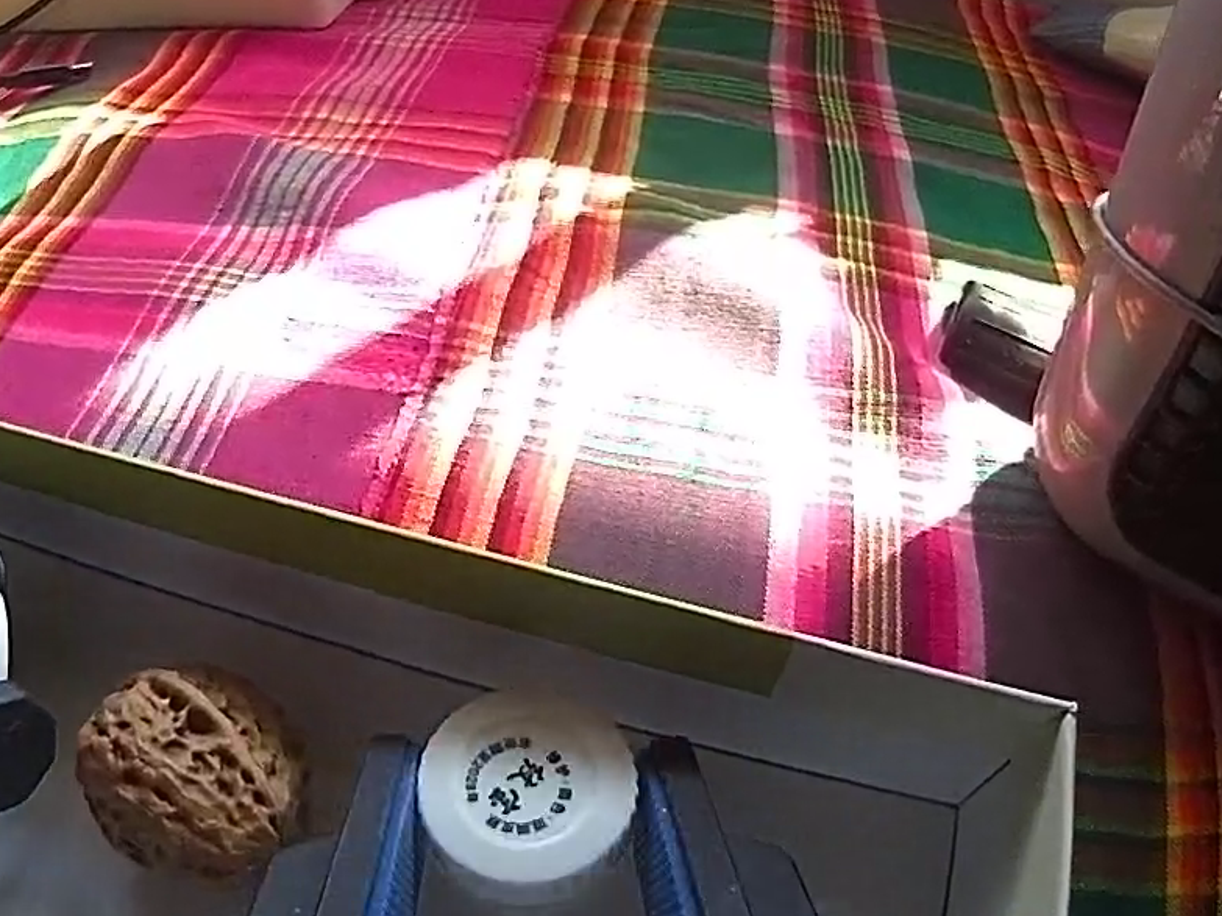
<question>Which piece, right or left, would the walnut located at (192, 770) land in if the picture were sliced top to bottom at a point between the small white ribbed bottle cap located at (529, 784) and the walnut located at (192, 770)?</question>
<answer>left</answer>
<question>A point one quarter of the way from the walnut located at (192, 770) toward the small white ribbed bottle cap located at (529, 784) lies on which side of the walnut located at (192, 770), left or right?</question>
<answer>right</answer>
